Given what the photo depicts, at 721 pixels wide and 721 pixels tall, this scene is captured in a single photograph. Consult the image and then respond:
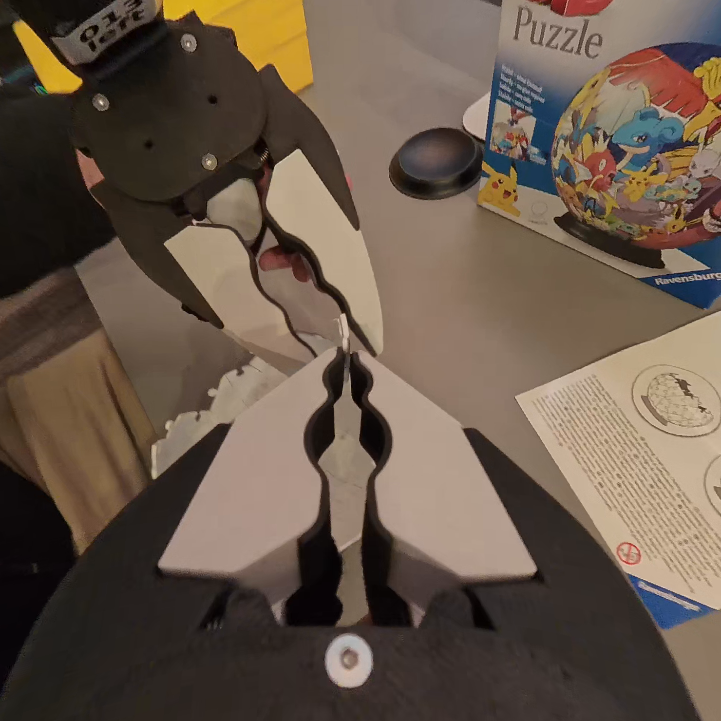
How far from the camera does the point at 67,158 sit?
23.0 centimetres

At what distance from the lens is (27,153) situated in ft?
0.743

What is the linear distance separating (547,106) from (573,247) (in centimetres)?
10.6

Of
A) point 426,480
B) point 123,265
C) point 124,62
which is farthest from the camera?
point 123,265

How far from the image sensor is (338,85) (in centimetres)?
49.3

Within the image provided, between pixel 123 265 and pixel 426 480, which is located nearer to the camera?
pixel 426 480

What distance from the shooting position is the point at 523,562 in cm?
6.4

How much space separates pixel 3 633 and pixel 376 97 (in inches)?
22.29

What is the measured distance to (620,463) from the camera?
0.810 ft

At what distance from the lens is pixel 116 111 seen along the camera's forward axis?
154 mm

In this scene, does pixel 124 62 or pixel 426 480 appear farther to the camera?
pixel 124 62

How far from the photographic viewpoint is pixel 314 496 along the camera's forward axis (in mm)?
75

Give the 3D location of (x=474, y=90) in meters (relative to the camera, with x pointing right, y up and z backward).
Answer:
(0.120, 0.282, -0.445)

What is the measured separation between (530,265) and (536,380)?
10.3 cm

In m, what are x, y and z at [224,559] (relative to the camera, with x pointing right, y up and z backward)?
(-0.023, -0.033, -0.062)

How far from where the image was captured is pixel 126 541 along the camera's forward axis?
64 mm

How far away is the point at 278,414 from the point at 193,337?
28.6cm

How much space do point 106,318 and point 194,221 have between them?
27.7 centimetres

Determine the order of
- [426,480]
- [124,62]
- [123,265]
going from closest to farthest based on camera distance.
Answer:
[426,480] < [124,62] < [123,265]

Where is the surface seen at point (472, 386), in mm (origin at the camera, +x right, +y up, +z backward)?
(81, -21, -287)

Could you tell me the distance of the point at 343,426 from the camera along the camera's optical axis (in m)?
0.287

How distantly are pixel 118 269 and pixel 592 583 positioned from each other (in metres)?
0.467
